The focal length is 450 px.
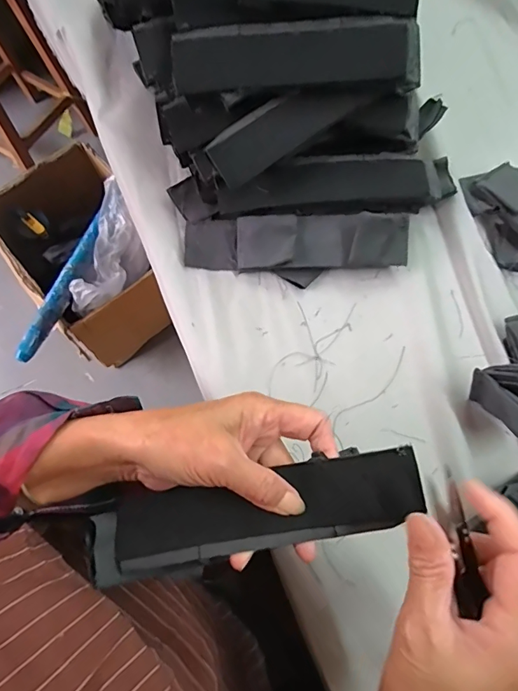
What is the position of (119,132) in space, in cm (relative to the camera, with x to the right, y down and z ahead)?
(-14.7, -22.2, 48.1)

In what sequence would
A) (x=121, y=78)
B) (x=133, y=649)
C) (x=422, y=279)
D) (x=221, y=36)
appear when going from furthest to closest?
(x=121, y=78) > (x=422, y=279) > (x=221, y=36) > (x=133, y=649)

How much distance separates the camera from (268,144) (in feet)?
1.224

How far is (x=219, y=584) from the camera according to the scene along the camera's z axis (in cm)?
37.7

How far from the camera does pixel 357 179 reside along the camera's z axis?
1.327 ft

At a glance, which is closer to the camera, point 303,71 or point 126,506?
point 126,506

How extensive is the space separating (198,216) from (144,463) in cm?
25.9

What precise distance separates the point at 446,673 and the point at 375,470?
9.7 centimetres

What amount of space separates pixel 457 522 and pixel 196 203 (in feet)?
1.121

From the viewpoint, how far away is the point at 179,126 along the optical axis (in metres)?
0.406

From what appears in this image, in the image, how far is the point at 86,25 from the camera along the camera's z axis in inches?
20.60

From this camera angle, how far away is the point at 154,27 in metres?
0.377

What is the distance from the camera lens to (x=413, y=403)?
1.229ft

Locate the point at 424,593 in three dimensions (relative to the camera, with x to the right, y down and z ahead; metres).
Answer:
(0.079, 0.119, 0.206)

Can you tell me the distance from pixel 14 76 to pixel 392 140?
4.796 feet

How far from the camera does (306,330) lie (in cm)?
40.0

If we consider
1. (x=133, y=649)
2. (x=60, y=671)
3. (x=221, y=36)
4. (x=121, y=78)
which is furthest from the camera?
(x=121, y=78)

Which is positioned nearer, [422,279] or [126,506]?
[126,506]

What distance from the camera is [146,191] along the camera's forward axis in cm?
45.7

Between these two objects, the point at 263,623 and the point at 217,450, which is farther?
the point at 263,623

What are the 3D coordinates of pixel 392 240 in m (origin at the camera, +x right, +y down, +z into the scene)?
(0.117, -0.091, 0.398)

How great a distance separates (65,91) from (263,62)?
1.232 m

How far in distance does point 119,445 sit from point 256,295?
20.5cm
